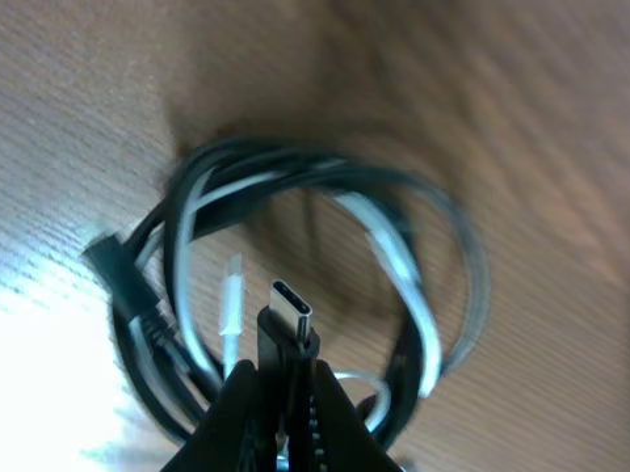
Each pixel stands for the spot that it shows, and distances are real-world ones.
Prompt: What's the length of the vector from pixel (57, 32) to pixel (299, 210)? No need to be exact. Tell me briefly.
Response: Somewhere around 4in.

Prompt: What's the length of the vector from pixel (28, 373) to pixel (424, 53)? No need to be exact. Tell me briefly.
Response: Somewhere around 8in.

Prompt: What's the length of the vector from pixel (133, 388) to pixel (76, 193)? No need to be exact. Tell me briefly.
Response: Somewhere around 3in.

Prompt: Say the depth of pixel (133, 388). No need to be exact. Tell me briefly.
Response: Roughly 7in.

